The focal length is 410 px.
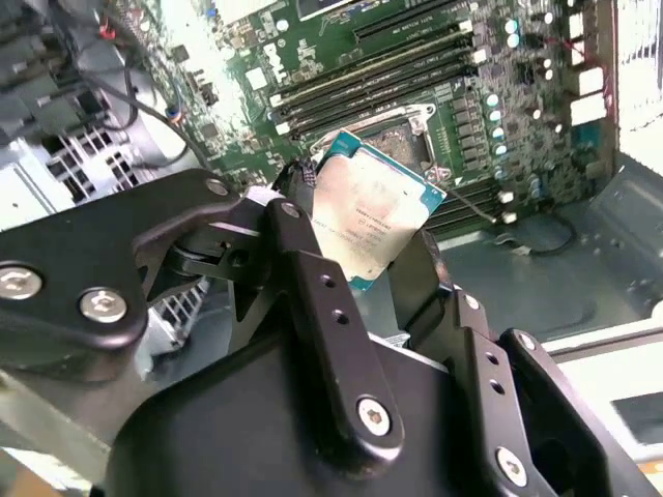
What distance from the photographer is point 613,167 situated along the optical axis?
0.299 m

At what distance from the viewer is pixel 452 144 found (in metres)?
0.329

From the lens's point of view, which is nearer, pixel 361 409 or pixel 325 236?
pixel 361 409

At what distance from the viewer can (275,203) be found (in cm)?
11.5

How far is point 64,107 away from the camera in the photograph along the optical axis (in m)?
0.249

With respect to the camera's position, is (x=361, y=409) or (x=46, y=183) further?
(x=46, y=183)

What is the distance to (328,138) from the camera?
1.069 ft

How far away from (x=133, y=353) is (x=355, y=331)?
0.040m

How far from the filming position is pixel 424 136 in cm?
32.4

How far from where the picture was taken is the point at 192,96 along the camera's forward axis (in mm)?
316

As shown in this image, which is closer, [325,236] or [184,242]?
[184,242]

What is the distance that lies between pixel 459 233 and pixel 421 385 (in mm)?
303

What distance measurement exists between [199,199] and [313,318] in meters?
0.045

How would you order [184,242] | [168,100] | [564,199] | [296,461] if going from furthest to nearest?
1. [564,199]
2. [168,100]
3. [184,242]
4. [296,461]

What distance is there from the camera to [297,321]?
8.2 centimetres

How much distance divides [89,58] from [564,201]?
1.289ft

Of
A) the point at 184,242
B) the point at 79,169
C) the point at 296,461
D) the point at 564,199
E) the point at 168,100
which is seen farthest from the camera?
the point at 564,199

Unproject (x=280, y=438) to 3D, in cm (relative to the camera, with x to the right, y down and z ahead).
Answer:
(-0.8, 2.9, 6.2)

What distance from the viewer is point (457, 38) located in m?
0.283

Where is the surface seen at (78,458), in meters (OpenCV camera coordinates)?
(-0.038, 0.032, 0.060)

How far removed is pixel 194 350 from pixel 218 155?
0.580 ft

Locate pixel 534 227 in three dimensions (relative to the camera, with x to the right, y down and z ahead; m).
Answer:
(0.173, -0.015, 0.346)

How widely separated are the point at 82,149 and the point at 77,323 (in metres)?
0.299
